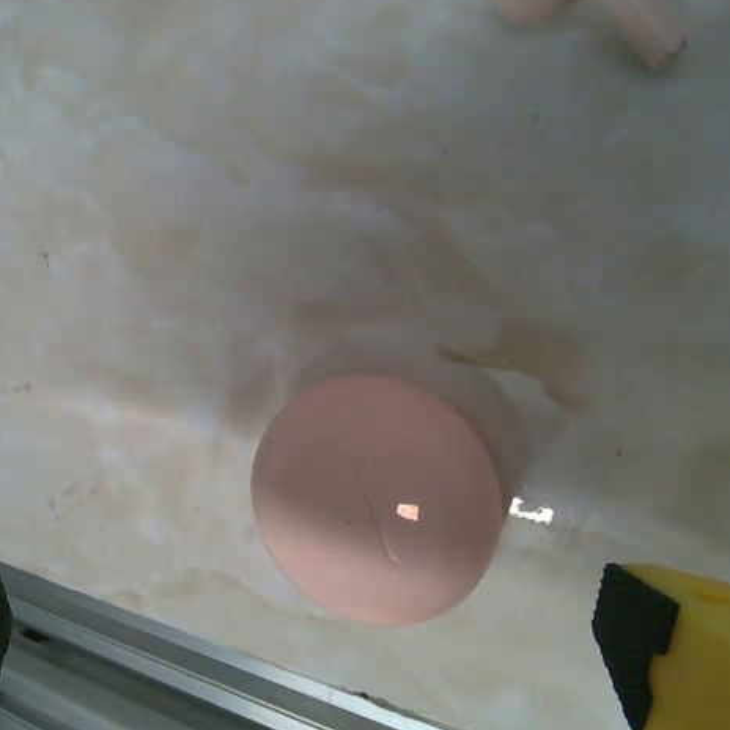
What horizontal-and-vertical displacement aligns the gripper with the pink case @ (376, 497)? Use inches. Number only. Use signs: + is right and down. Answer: [0.5, 0.0]
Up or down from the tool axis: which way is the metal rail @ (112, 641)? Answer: down
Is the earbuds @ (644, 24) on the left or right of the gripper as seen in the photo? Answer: right
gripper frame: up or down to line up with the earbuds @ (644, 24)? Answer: up
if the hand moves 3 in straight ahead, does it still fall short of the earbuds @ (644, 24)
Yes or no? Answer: No.
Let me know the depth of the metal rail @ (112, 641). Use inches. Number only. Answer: 7.1
